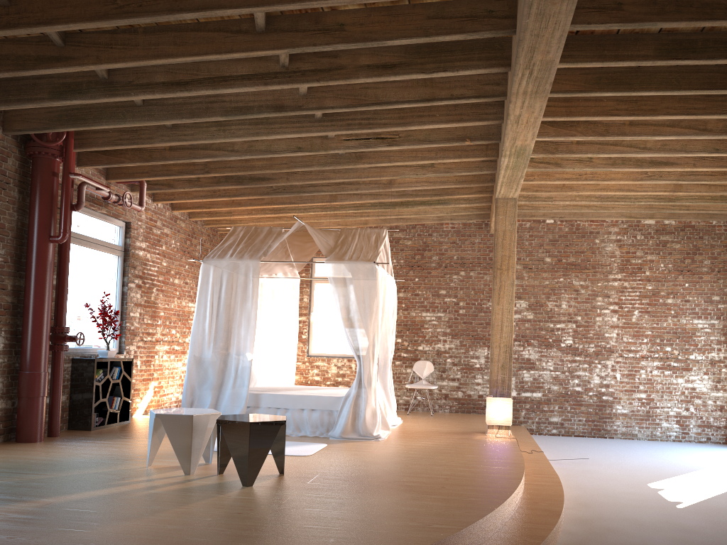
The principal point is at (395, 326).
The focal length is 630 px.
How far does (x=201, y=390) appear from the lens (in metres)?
7.67

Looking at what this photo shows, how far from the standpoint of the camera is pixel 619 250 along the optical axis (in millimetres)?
10618

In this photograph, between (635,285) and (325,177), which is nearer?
(325,177)

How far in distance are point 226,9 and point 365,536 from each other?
3.45 metres

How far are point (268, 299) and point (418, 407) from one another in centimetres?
328

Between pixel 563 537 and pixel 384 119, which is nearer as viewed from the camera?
pixel 563 537

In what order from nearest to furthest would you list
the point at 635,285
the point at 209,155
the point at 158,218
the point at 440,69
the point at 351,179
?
the point at 440,69 → the point at 209,155 → the point at 351,179 → the point at 158,218 → the point at 635,285

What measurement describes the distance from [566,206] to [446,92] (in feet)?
16.4

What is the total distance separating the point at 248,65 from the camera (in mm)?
5300

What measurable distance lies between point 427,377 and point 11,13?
7970mm

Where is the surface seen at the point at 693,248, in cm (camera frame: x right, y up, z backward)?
(498, 131, -1046)

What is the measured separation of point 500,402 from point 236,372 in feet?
10.8

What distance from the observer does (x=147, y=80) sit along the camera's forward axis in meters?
5.41

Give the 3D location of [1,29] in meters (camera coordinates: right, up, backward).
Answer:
(-2.71, 2.04, -4.29)

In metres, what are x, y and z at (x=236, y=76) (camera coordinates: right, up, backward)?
(-1.35, 2.12, -5.31)

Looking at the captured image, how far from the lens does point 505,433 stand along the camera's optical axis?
8.13 metres

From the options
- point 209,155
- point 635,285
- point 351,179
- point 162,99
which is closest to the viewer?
point 162,99

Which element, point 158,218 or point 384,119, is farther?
point 158,218

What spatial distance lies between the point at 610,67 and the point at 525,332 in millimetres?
5770

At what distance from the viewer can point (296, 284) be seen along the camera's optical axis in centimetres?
950

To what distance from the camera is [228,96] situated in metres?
5.93

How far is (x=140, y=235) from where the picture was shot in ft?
28.9

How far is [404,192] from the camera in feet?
30.4
